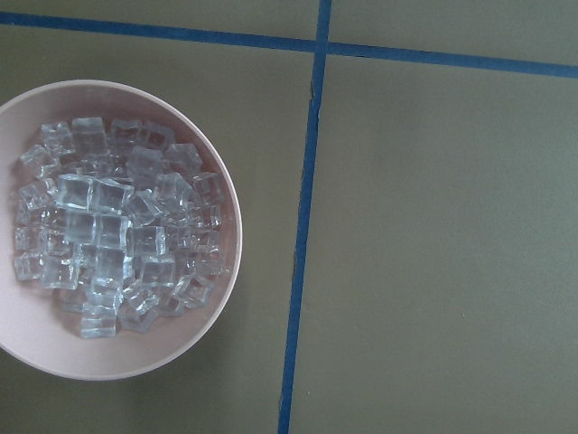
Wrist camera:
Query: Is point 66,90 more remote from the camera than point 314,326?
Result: no
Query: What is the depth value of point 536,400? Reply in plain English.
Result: Point 536,400 has a depth from the camera of 15.3 inches.
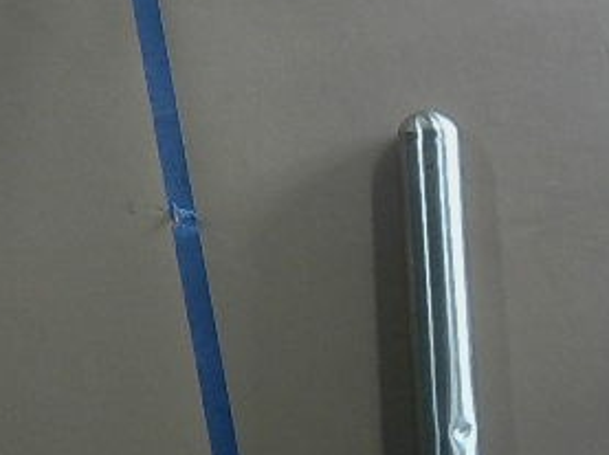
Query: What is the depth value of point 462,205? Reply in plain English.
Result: Point 462,205 has a depth from the camera of 15.3 inches.
